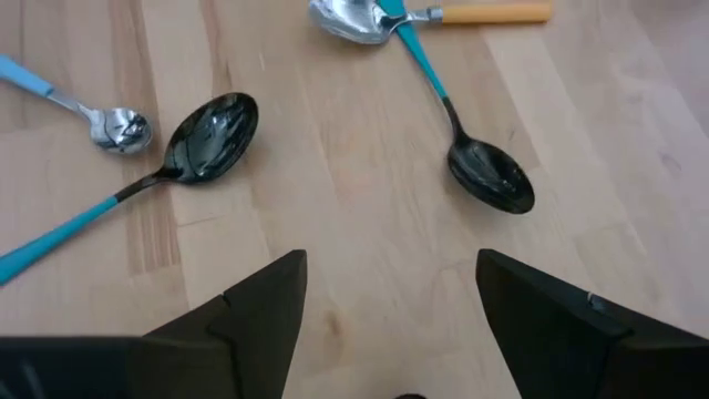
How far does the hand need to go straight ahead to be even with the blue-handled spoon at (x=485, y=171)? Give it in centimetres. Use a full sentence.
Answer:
Projected onto the approach axis, the distance from the fingertips to the blue-handled spoon at (x=485, y=171) comes to 10.7 cm.
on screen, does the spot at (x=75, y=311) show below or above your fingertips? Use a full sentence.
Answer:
The spot at (x=75, y=311) appears below the fingertips in the picture.
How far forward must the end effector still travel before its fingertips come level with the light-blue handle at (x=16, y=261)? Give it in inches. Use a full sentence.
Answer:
The forward distance from the fingertips along the gripper's pointing direction to the light-blue handle at (x=16, y=261) is 2.5 in.
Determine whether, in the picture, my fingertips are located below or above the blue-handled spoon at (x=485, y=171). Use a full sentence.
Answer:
The fingertips appear below the blue-handled spoon at (x=485, y=171) in the picture.
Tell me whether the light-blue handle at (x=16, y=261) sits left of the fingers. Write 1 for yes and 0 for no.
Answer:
1
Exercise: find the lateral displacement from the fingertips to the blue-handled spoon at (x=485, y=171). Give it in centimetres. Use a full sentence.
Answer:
The lateral offset of the blue-handled spoon at (x=485, y=171) from the gripper fingertips is 6.5 cm to the right.
